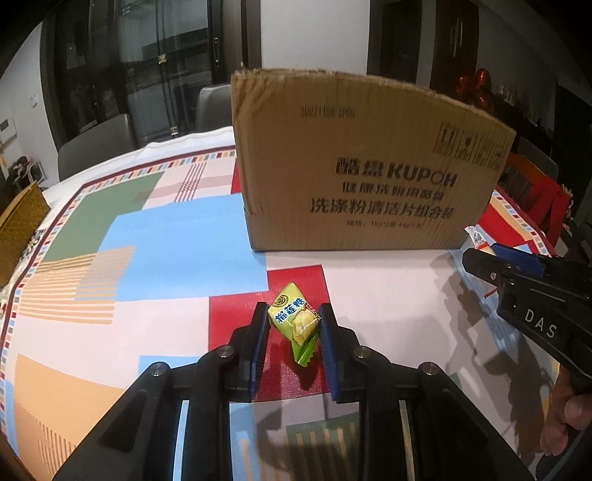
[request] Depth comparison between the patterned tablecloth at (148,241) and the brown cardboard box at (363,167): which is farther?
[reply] The patterned tablecloth
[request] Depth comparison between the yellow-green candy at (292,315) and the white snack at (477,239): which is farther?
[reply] The white snack
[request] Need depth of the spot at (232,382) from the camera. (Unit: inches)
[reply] 2.5 in
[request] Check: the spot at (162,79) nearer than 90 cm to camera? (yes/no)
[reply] No
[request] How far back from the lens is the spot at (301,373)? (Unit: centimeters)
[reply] 13.6 cm
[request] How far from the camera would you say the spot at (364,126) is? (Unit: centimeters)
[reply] 12.0 cm
